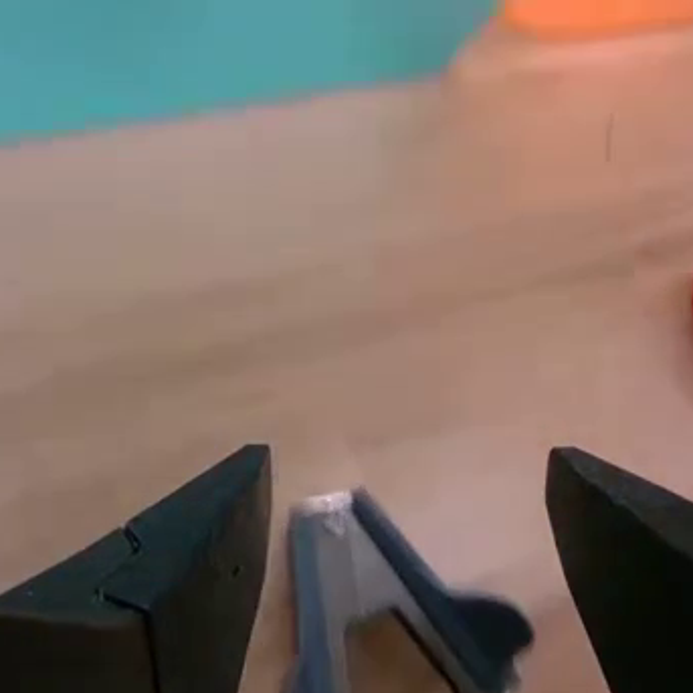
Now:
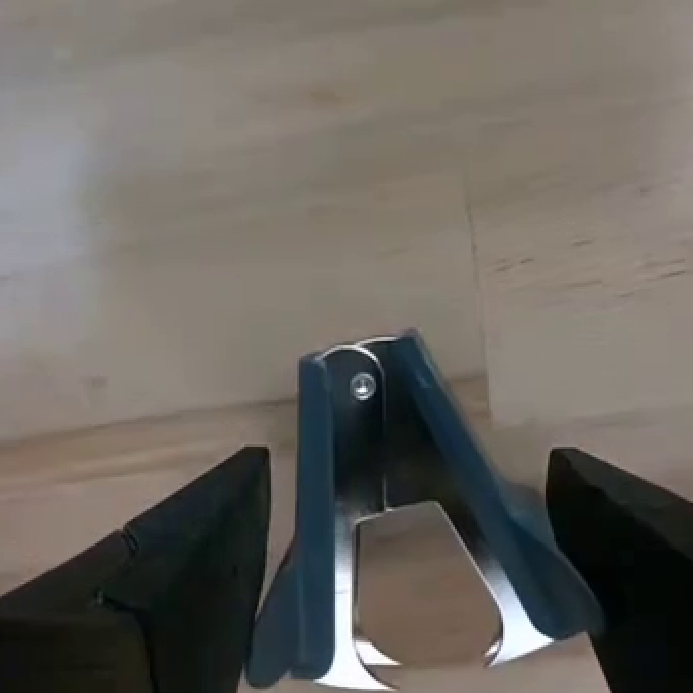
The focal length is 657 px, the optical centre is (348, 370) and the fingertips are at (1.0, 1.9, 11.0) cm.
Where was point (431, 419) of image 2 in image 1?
[386, 543]
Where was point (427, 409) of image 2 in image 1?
[381, 536]
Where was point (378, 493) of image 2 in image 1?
[356, 603]
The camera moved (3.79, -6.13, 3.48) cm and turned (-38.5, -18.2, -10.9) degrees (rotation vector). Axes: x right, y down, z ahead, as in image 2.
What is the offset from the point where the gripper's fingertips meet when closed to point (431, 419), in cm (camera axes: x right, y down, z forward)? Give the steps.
Same point in image 1: (386, 543)
Lens distortion: small
Corrected for the turn = (386, 543) rotated by (38.5, 18.2, 10.9) degrees = (631, 104)
Parallax in y = 104 - 419 = -315 px
Pixels from centre = 104 - 370 = -266 px
Depth = (focal length * move down - pixels from centre * move ahead) / parallax = (657 * (-6.13) - (-266) * 3.48) / (-315) = (-4027.41 - (-925.68)) / (-315) = -3101.73 / (-315) = 9.8 cm
Right of the camera = (x - centre x) * depth / focal length = (431 - 348) * 9.8 / 657 = 1.2 cm
Down from the camera = (y - centre y) * depth / focal length = (419 - 370) * 9.8 / 657 = 0.7 cm
From the fingertips = (right, down, depth) - fingertips = (1.2, 0.7, 9.8) - (1.0, 1.9, 11.0) = (0.2, -1.2, -1.2) cm
Is that point where the fingertips would close? maybe
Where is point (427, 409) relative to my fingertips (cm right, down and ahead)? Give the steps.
Same point in image 1: (381, 536)
Lens distortion: small
Corrected for the turn = (381, 536) rotated by (38.5, 18.2, 10.9) degrees = (628, 95)
Parallax in y = 95 - 409 = -314 px
Pixels from centre = 95 - 370 = -275 px
Depth = (focal length * move down - pixels from centre * move ahead) / parallax = (657 * (-6.13) - (-275) * 3.48) / (-314) = (-4027.41 - (-957)) / (-314) = -3070.41 / (-314) = 9.8 cm
Right of the camera = (x - centre x) * depth / focal length = (427 - 348) * 9.8 / 657 = 1.2 cm
Down from the camera = (y - centre y) * depth / focal length = (409 - 370) * 9.8 / 657 = 0.6 cm
From the fingertips = (right, down, depth) - fingertips = (1.2, 0.6, 9.8) - (1.0, 1.9, 11.0) = (0.2, -1.3, -1.2) cm
Is that point where the fingertips would close? maybe
